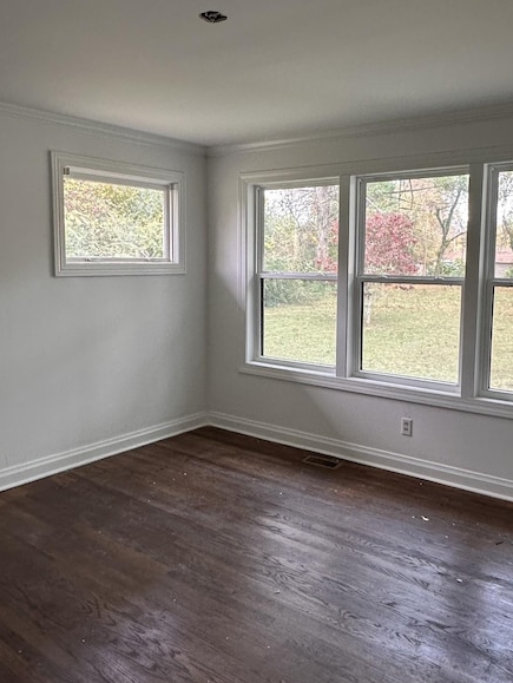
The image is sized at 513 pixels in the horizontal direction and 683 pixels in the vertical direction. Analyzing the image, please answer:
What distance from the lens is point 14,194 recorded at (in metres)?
3.64

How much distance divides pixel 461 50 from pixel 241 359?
307 centimetres

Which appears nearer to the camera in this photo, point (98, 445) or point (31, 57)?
point (31, 57)

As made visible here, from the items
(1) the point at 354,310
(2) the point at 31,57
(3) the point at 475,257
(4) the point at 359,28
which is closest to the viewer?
(4) the point at 359,28

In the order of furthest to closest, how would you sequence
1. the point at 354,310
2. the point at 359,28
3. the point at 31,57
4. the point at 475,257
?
1. the point at 354,310
2. the point at 475,257
3. the point at 31,57
4. the point at 359,28

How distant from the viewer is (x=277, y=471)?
4.02 meters

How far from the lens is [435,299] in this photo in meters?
3.74

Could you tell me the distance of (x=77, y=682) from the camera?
2093 mm

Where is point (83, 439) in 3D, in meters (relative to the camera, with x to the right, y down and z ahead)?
(-1.25, 0.70, 4.24)

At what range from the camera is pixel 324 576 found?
2697 millimetres

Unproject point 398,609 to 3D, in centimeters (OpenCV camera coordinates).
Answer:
(61, 115, 243)

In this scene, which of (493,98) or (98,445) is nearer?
(493,98)

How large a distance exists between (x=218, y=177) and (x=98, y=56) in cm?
224

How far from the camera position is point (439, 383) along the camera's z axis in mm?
3779

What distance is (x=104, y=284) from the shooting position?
4.23m

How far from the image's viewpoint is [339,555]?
2.88 meters

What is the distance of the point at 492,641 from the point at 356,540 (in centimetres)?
90

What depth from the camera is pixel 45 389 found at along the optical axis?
397 cm

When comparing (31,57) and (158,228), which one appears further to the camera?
(158,228)

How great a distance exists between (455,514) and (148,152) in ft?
11.1

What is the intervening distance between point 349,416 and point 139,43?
9.38 ft

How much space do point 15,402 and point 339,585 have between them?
240cm

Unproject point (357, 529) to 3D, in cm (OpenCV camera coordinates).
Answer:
(57, 104, 314)
